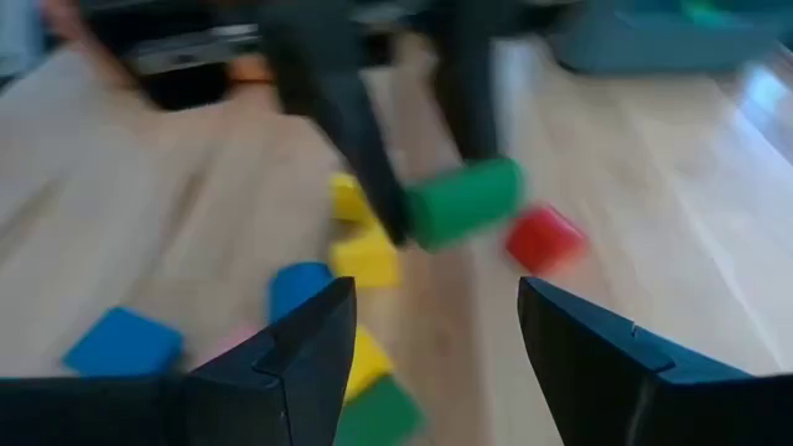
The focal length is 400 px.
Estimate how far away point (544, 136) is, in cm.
29.8
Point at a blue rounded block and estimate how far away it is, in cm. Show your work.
Pixel: (301, 279)
Endpoints: (269, 301), (325, 264)
Size in the image = √((325 − 269)² + (301 − 264)²) = 67 px
Real size ≈ 3.2 cm
Distance = focal length × real size ÷ size in the image = 400 × 3.2 ÷ 67 = 19.1 cm
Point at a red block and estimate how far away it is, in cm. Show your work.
Pixel: (547, 242)
Endpoints: (521, 264), (566, 219)
Size in the image = √((566 − 521)² + (264 − 219)²) = 64 px
Real size ≈ 3.5 cm
Distance = focal length × real size ÷ size in the image = 400 × 3.5 ÷ 64 = 21.9 cm
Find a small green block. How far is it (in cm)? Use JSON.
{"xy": [381, 420], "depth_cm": 15.9}
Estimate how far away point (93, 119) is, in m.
0.326
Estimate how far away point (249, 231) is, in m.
0.244
